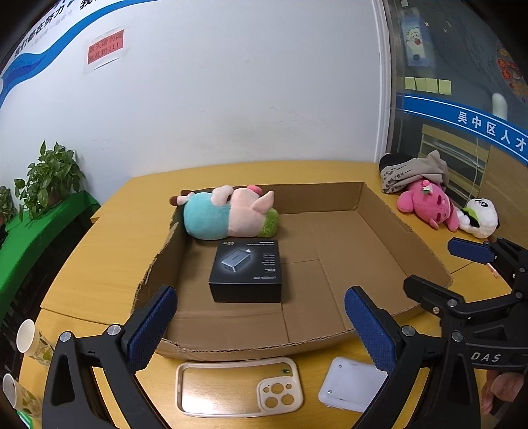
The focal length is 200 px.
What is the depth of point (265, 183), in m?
0.69
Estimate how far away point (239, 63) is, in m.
0.66
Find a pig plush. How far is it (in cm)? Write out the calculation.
Pixel: (220, 213)
Edges: (183, 214), (275, 210)
Apparent size = √((275 - 183)² + (214 - 210)²) = 92 px
Actual size ≈ 18.1 cm
Depth = focal length · actual size / apparent size = 200 · 18.1 / 92 = 39.3 cm
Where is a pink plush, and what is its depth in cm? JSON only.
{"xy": [424, 198], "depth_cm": 44.3}
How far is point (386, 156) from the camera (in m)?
0.80
